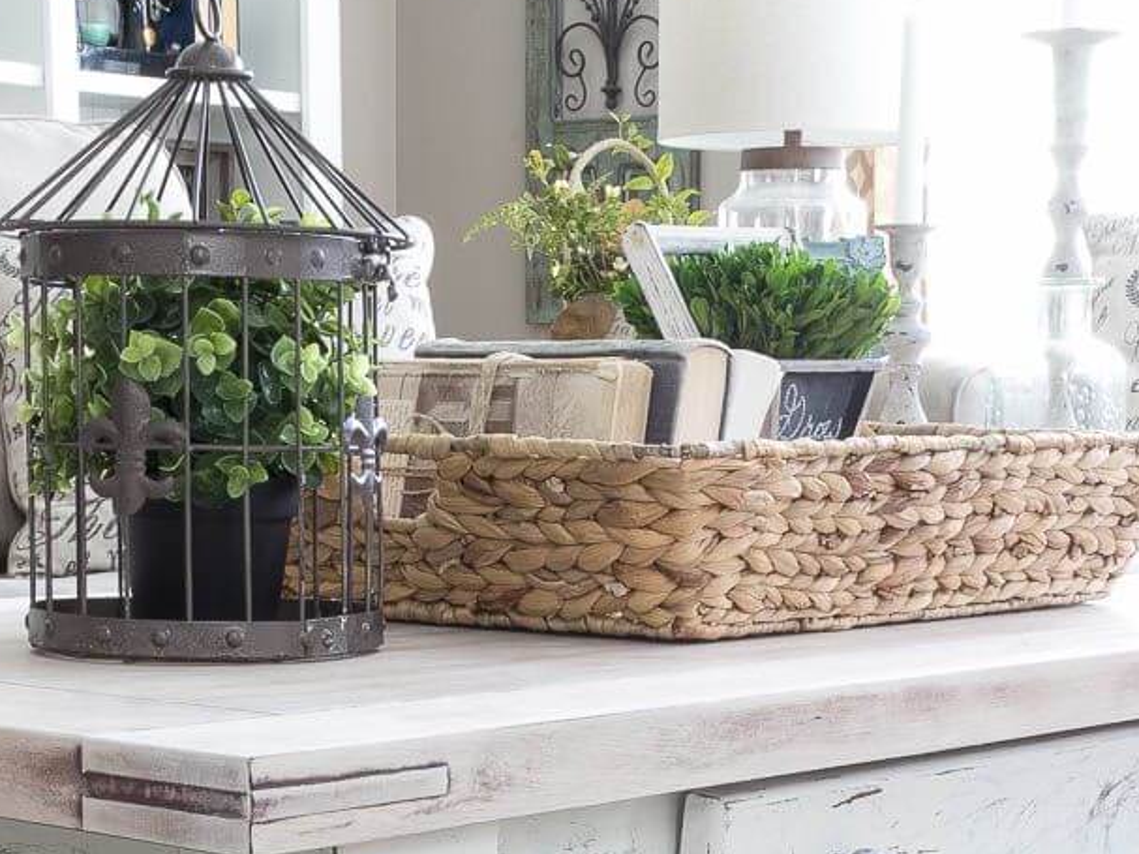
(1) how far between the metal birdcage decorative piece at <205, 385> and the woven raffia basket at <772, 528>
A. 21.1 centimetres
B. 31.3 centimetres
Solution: B
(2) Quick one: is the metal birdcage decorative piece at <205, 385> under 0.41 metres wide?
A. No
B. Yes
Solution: B
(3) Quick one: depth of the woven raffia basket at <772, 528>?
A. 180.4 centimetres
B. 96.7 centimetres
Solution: A
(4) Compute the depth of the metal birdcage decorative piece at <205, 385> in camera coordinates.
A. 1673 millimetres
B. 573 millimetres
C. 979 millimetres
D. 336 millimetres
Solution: A
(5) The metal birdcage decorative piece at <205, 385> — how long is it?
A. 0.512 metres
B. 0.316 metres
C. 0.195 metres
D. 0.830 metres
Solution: B
